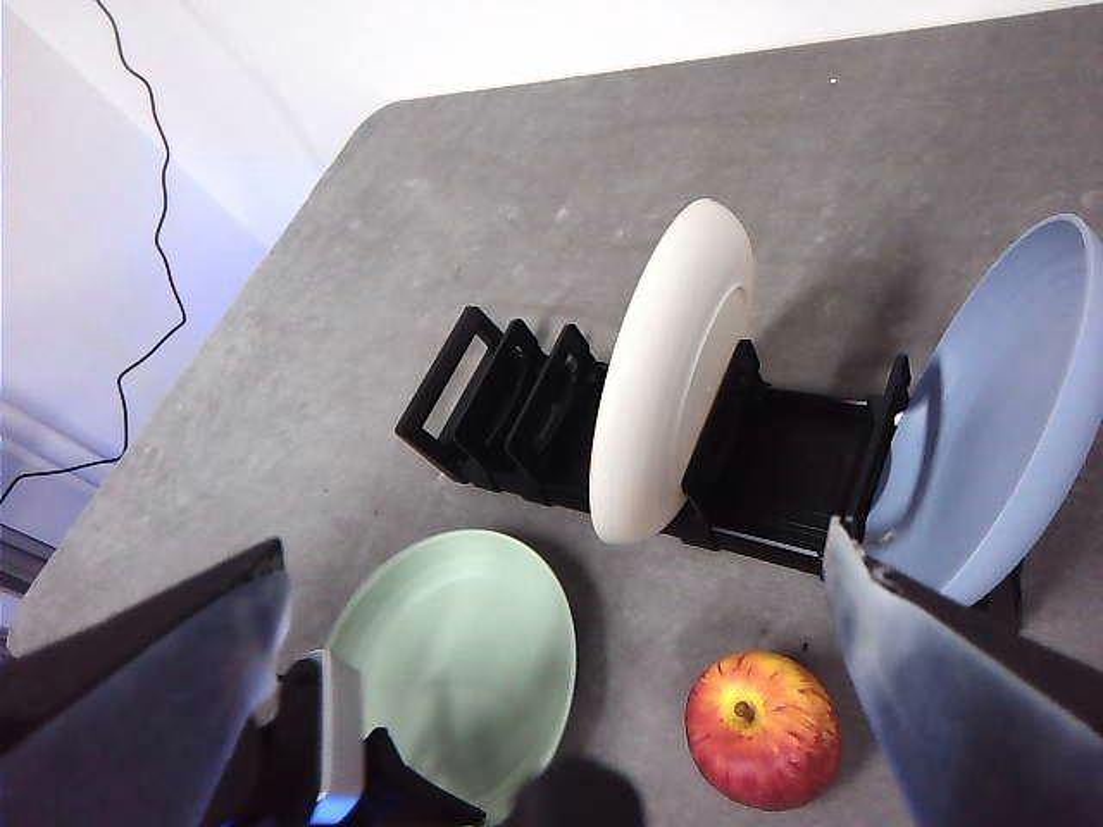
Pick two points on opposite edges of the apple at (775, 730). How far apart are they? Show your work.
True size ≈ 7.1 cm
Edges: (686, 730), (838, 730)
Apparent size = 838 - 686 = 152 px
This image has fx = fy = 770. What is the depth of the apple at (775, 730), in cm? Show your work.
Depth = focal length * true size / apparent size = 770 * 7.1 / 152 = 36.0 cm
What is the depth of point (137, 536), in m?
0.780
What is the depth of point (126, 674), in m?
0.086
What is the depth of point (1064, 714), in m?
0.081
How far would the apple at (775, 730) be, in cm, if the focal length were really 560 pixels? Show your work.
Depth = focal length * true size / apparent size = 560 * 7.1 / 152 = 26.2 cm
